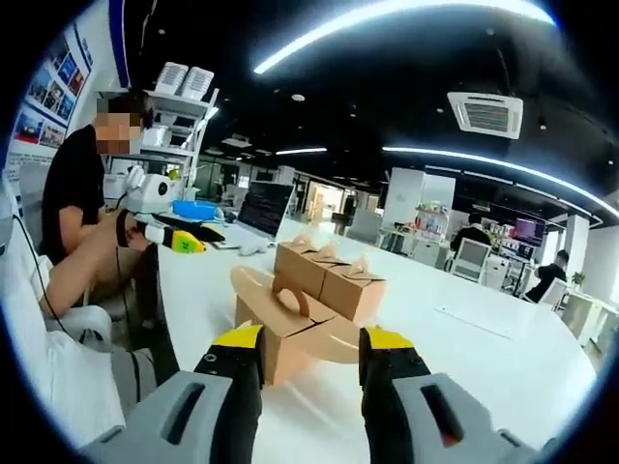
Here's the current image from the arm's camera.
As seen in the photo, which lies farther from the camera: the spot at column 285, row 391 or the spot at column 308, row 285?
spot at column 308, row 285

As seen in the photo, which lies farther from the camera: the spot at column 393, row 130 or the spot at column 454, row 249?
spot at column 393, row 130

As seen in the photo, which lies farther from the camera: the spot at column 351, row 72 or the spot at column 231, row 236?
spot at column 351, row 72

